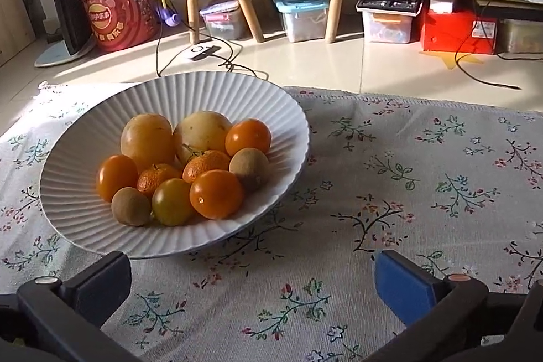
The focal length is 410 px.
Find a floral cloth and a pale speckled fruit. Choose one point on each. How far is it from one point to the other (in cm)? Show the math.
Floral cloth: at (512, 200), depth ≈ 25.7 cm
Pale speckled fruit: at (131, 207), depth ≈ 25.6 cm
Difference in the image plane ≈ 26.7 cm
Depth difference = 25.7 - 25.6 = 0.1 cm
Distance = √(difference in the image plane² + depth difference²) = √(26.7² + 0.1²) = 26.7 cm
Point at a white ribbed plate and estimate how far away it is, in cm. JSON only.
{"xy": [76, 212], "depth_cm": 26.9}
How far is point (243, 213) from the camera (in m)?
0.244
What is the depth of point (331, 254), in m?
0.246
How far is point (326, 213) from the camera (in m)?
0.273
